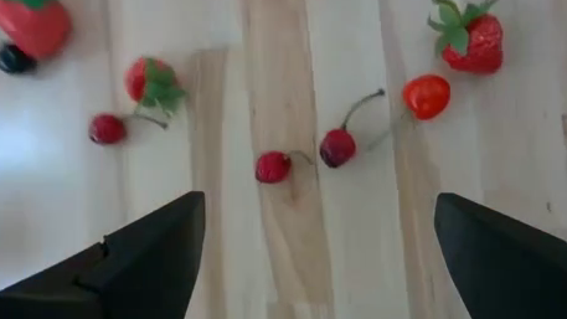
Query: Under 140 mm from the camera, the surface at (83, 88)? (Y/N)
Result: N
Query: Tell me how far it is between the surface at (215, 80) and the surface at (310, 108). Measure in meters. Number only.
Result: 0.067
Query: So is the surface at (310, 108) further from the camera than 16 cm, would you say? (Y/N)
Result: Y
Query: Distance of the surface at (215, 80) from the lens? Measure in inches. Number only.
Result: 10.4
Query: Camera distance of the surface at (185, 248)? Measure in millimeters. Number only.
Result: 90
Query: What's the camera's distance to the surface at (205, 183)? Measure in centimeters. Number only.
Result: 26.7
